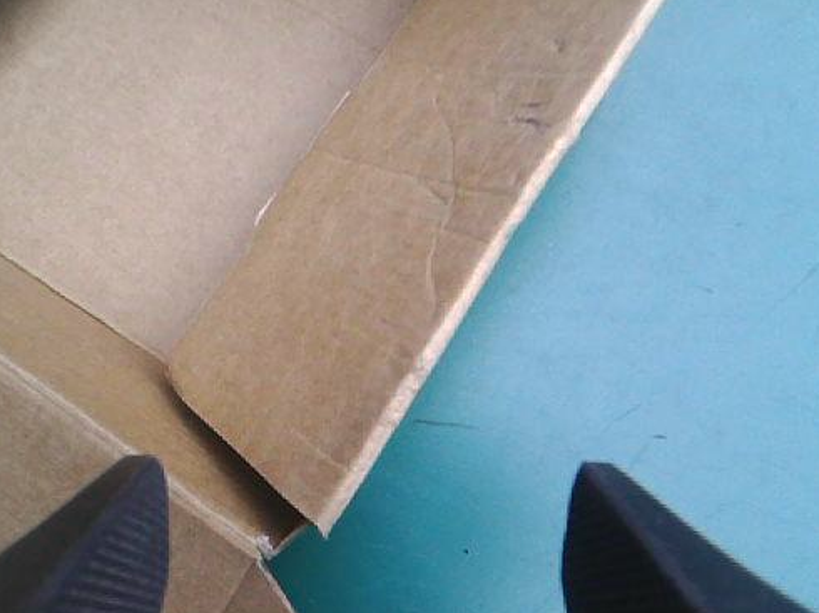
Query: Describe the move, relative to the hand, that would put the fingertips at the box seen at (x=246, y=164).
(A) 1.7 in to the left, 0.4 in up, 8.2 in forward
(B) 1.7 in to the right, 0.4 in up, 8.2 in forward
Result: (A) 1.7 in to the left, 0.4 in up, 8.2 in forward
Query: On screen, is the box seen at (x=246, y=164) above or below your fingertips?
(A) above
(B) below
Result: (A) above
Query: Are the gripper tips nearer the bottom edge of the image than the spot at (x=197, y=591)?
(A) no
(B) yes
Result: (A) no
